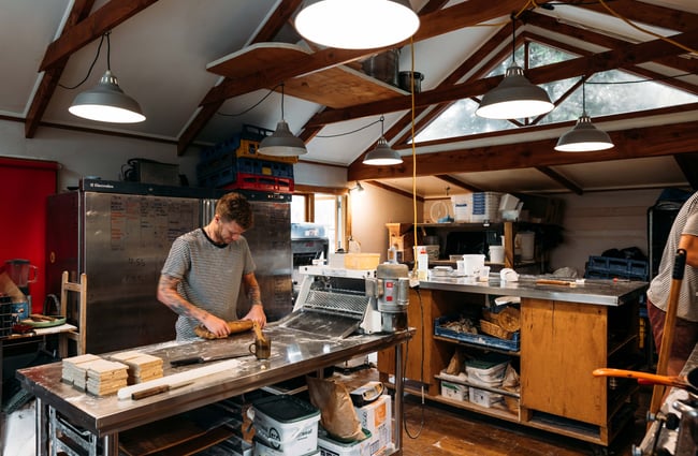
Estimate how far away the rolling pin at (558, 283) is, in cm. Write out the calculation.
Edges: (535, 281), (576, 284)
Actual span ≈ 29.5 cm
Apparent span = √((576 - 535)² + (284 - 281)²) = 41 px
Focal length ≈ 470 px
Distance = focal length · actual span / apparent span = 470 · 29.5 / 41 = 338.2 cm
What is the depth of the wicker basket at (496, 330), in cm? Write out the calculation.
Edges: (479, 324), (512, 336)
Actual span ≈ 25.3 cm
Apparent span = √((512 - 479)² + (336 - 324)²) = 35 px
Distance = focal length · actual span / apparent span = 470 · 25.3 / 35 = 339.7 cm
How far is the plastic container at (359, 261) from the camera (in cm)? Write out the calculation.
Edges: (343, 261), (380, 262)
Actual span ≈ 20.1 cm
Apparent span = √((380 - 343)² + (262 - 261)²) = 37 px
Distance = focal length · actual span / apparent span = 470 · 20.1 / 37 = 255.3 cm
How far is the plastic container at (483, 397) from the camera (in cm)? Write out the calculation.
Edges: (468, 392), (502, 401)
Actual span ≈ 25.6 cm
Apparent span = √((502 - 468)² + (401 - 392)²) = 35 px
Distance = focal length · actual span / apparent span = 470 · 25.6 / 35 = 343.8 cm
